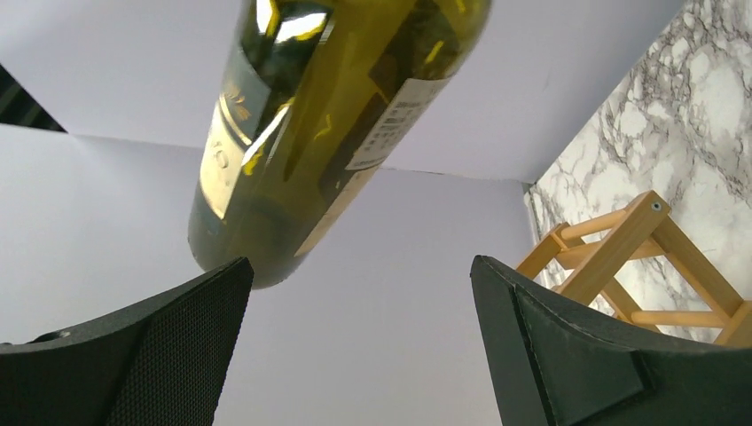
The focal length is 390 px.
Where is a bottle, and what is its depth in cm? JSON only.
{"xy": [343, 66], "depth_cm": 10.9}
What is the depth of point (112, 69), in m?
0.602
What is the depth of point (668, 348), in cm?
6.1
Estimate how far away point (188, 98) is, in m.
0.658
